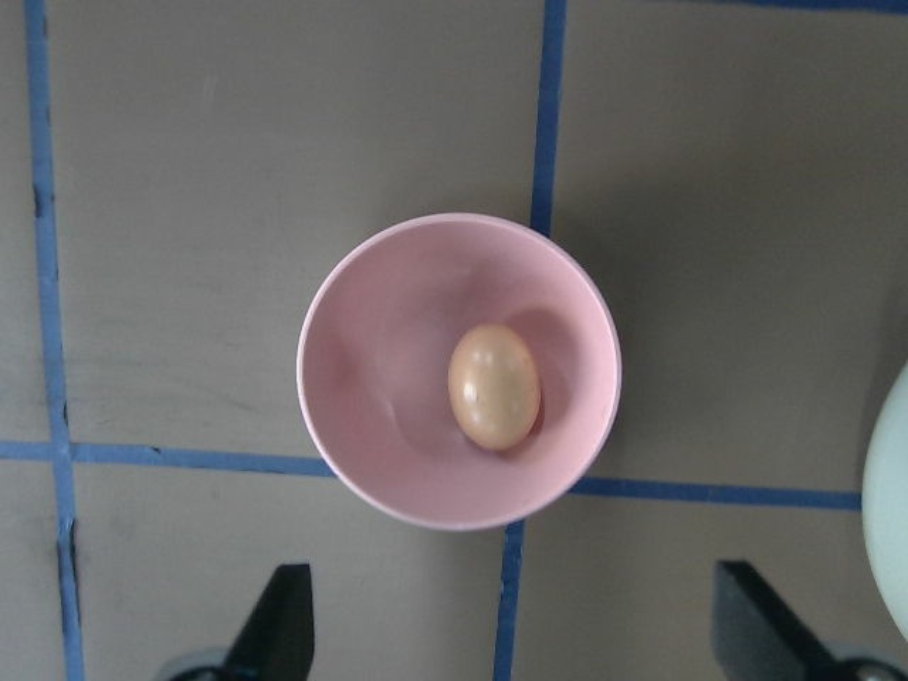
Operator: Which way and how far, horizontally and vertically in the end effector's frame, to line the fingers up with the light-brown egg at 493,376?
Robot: The gripper should go 0.3 centimeters to the right and 2.8 centimeters up.
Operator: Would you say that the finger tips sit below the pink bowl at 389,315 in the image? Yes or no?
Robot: Yes.
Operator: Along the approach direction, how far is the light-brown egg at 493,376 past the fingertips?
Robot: About 13.5 centimeters, forward only.
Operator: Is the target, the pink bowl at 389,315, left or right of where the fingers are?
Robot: For the pink bowl at 389,315, it's left.
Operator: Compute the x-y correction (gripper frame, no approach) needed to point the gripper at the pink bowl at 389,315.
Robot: To line the gripper up with the pink bowl at 389,315 in its own frame, it should move 4.5 centimeters to the left and 5.4 centimeters up.
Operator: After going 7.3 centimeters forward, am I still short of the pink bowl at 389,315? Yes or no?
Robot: yes
